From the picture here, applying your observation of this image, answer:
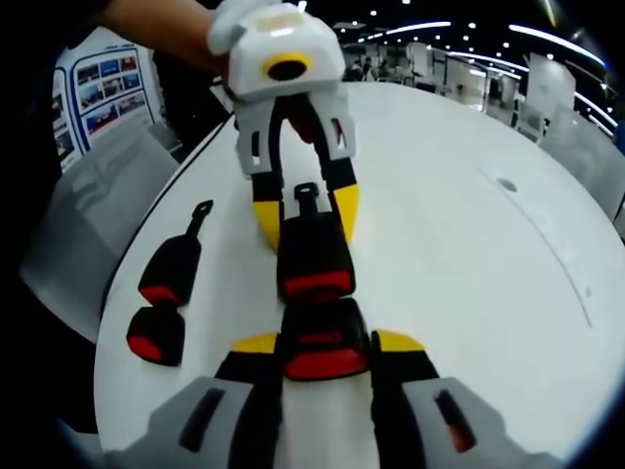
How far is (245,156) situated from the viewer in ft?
0.469

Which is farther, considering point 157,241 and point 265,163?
point 157,241

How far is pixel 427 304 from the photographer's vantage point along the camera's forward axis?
12.9 cm

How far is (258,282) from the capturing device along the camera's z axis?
0.163 meters

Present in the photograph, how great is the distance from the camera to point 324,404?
0.094m

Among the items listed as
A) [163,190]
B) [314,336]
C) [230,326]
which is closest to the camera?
[314,336]

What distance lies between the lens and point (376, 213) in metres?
0.202

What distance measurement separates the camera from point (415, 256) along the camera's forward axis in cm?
15.9

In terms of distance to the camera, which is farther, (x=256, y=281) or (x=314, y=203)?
(x=314, y=203)

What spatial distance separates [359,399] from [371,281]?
86 millimetres

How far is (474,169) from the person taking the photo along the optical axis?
0.250 metres

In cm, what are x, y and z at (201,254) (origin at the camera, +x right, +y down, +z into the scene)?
(-11.6, 2.0, 19.4)

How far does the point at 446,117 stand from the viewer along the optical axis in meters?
0.483

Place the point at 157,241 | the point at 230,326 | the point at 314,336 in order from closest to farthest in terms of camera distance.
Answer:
the point at 314,336, the point at 230,326, the point at 157,241

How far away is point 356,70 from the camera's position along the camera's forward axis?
4.207 m

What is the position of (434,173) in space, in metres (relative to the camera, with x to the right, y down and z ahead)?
(0.168, -0.086, 0.245)

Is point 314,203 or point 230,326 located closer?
point 230,326

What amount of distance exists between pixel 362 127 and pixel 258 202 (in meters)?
0.354

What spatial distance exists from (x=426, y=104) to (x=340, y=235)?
82.2 centimetres

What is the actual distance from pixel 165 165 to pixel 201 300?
1.354 feet

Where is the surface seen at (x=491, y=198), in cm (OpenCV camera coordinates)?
(23.5, -5.0, 19.8)

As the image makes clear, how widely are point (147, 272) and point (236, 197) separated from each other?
151 millimetres

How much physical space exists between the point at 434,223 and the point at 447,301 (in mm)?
85
